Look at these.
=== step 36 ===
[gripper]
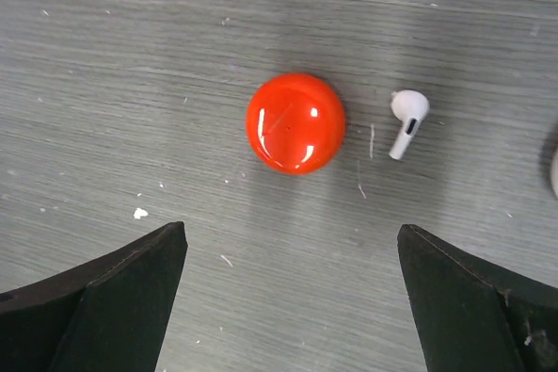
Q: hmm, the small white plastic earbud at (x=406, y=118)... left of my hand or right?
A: right
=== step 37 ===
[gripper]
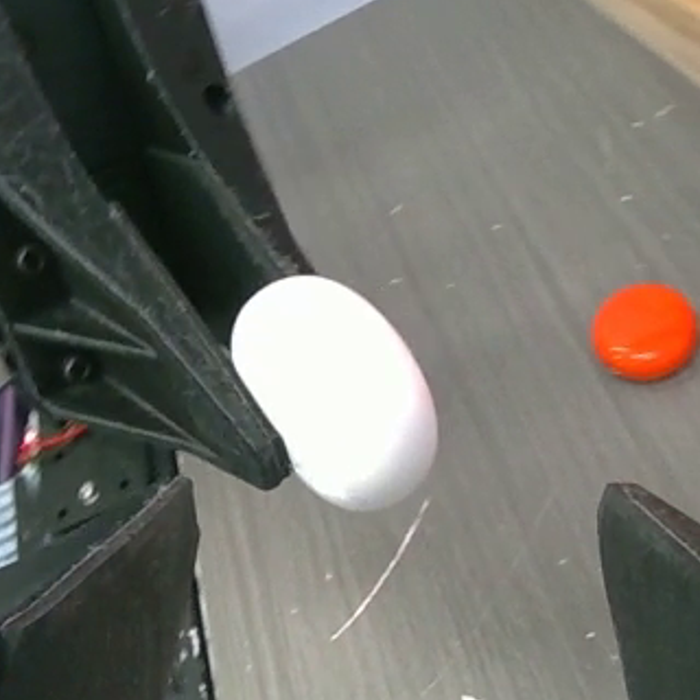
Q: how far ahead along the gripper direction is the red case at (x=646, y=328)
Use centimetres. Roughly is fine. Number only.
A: 20
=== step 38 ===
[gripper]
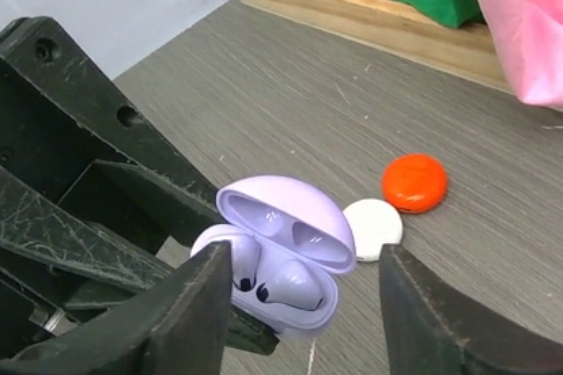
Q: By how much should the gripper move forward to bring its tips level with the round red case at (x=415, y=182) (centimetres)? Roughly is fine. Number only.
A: 18
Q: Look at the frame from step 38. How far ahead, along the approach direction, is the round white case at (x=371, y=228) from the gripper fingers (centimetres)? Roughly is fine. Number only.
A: 15
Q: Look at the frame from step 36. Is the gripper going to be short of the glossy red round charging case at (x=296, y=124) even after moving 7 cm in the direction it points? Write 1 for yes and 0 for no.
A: 0
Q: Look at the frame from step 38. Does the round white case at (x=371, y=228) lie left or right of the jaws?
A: right
